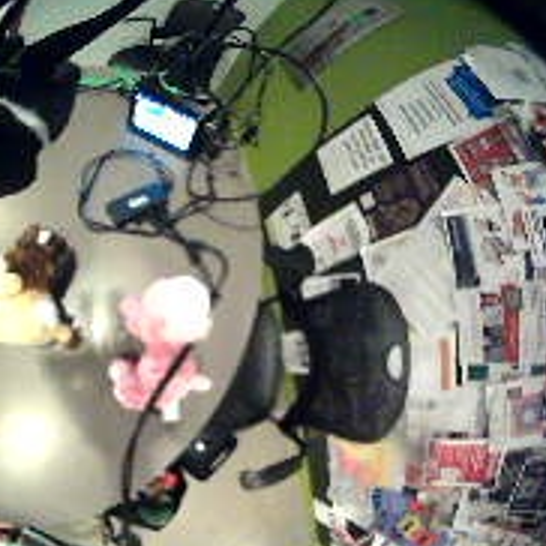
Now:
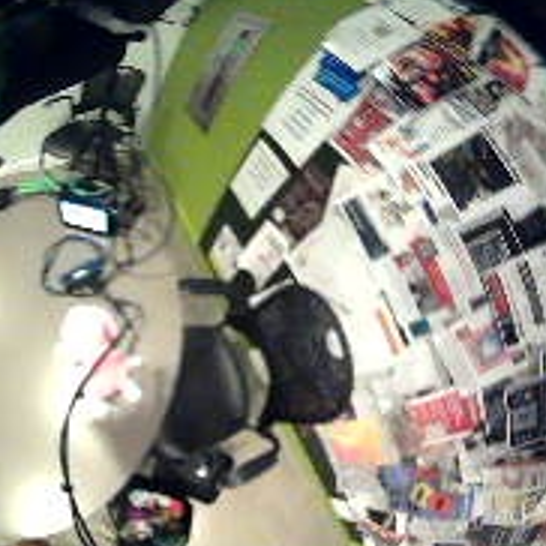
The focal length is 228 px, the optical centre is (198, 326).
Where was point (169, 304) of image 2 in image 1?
[249, 267]
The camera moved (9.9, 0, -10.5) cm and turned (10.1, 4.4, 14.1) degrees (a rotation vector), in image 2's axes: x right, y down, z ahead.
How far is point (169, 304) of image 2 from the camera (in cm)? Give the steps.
Match in image 1: (249, 267)
Lens distortion: small
With the camera's turn undone = (249, 267) rotated by (-10.1, -4.4, -14.1) degrees = (219, 301)
Shift in x = 219 − 169 = 50 px
Pixels from centre = 219 − 198 = 21 px
Depth = (focal length × move right − pixels from centre × move ahead) / shift = (228 × 9.9 − 21 × (-10.5)) / 50 = (2257.2 − (-220.5)) / 50 = 2477.7 / 50 = 49.6 cm
